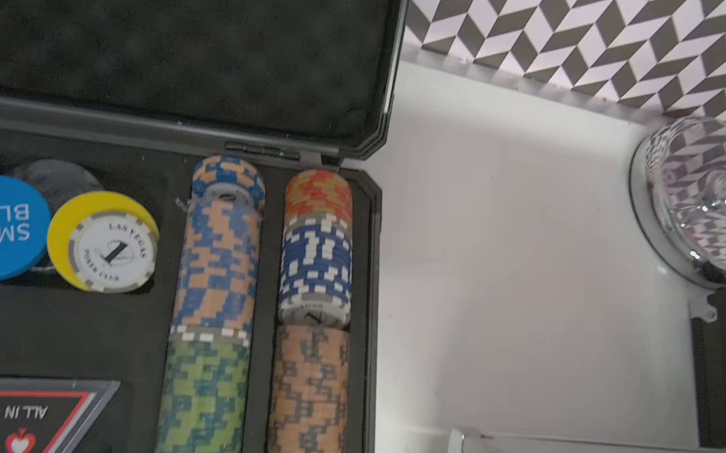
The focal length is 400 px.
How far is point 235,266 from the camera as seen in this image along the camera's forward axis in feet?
0.606

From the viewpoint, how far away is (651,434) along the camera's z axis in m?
0.309

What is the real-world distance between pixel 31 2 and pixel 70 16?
0.73 inches

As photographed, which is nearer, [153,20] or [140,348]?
[140,348]

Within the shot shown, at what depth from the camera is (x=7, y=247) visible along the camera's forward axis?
16.5 centimetres

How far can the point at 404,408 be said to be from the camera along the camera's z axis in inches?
10.23

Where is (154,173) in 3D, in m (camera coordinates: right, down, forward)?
(-0.112, -0.026, 0.202)

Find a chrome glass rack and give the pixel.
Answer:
[714,217]

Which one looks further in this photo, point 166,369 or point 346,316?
point 346,316

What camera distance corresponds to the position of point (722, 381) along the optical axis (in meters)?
0.312

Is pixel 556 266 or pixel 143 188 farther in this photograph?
pixel 556 266

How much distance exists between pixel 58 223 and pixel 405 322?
0.706ft

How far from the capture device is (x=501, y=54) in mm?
377

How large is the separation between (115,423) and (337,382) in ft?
0.354

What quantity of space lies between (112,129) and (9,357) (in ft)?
0.382

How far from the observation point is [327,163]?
0.239 meters

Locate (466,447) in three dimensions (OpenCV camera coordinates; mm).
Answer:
(54, 112, 212)

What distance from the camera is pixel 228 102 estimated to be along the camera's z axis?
8.89 inches
